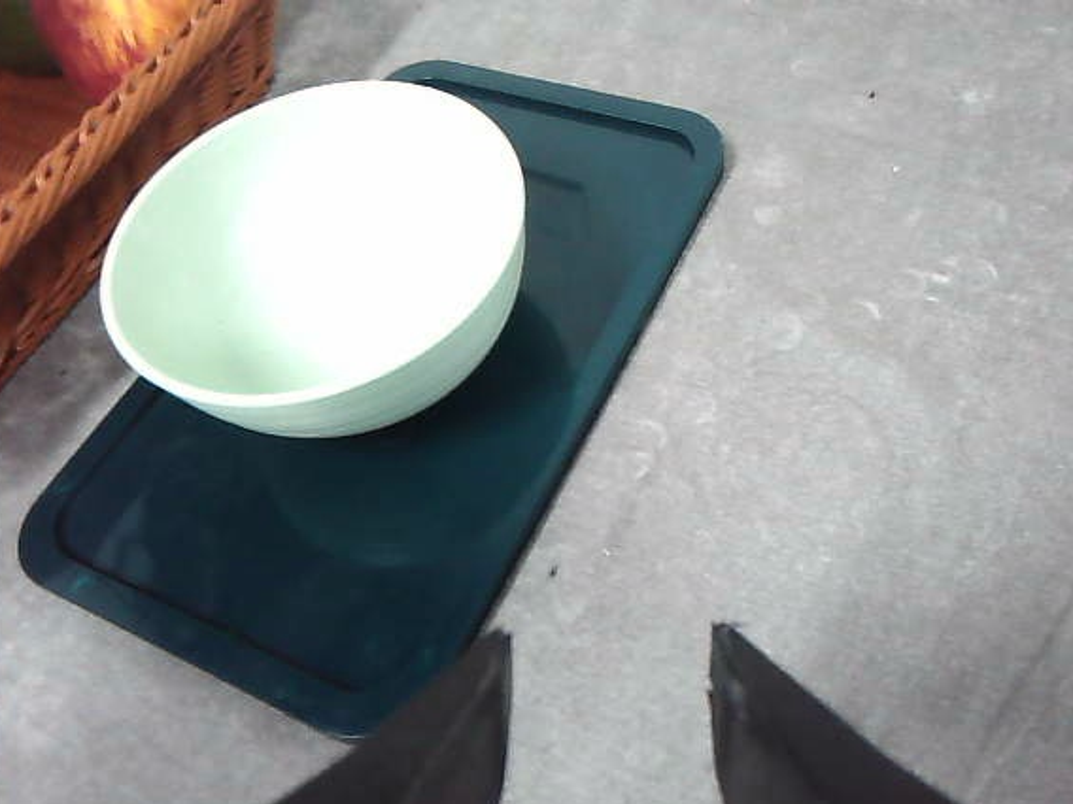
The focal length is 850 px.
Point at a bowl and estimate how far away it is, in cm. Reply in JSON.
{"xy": [312, 272], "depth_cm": 31.4}
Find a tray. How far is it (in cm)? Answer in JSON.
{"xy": [320, 574], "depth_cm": 27.2}
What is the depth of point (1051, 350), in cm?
28.5
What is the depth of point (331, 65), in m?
0.41
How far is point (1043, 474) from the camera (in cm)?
26.4
